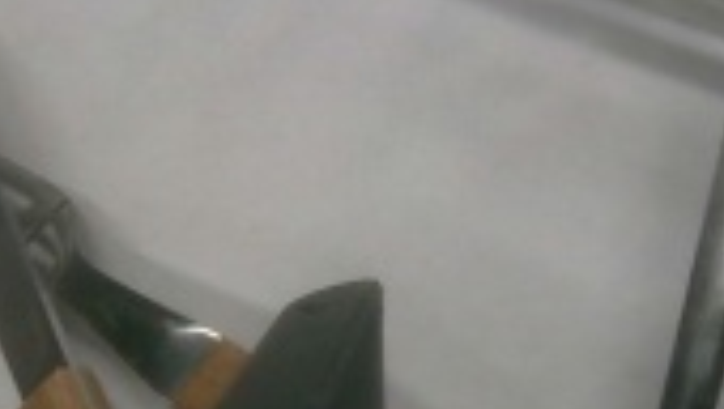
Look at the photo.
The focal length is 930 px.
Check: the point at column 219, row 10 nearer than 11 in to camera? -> Yes
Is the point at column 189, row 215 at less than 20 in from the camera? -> Yes
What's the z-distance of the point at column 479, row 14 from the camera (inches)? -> 7.4 in or so.
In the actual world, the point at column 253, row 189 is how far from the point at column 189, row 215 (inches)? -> Roughly 0.5 in in a straight line.
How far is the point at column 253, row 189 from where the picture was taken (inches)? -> Looks like 7.1 in.
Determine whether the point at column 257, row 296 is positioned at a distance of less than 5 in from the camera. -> No
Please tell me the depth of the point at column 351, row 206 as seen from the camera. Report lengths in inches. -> Close to 6.8 in.
